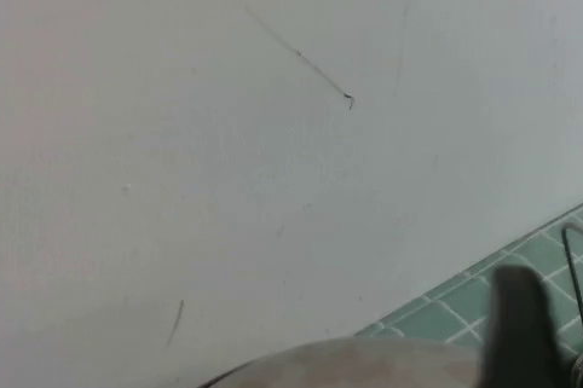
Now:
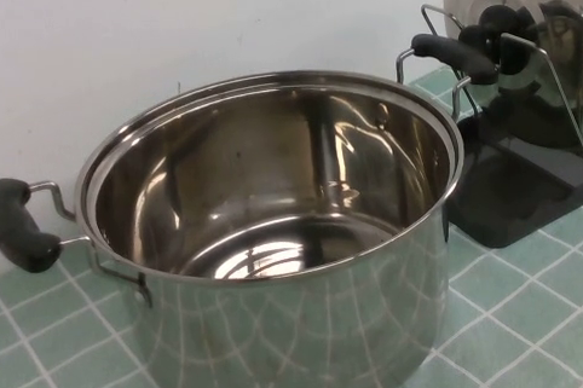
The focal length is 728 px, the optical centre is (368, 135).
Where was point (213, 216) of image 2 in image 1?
out of view
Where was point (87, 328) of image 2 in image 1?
out of view
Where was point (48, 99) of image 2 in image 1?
out of view
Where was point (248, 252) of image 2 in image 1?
out of view
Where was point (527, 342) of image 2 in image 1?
out of view
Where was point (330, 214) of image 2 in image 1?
out of view
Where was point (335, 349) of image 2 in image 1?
out of view
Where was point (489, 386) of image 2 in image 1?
out of view
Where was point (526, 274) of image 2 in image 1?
out of view
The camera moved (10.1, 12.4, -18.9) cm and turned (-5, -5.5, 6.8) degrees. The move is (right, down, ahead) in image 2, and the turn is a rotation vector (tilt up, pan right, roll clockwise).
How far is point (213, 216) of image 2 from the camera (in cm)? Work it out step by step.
Same point in image 1: out of view, so can't triangulate
Depth by eye ~ 55.6 cm
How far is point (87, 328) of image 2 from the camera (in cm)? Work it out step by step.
Same point in image 1: out of view, so can't triangulate
Depth by eye ~ 50.6 cm
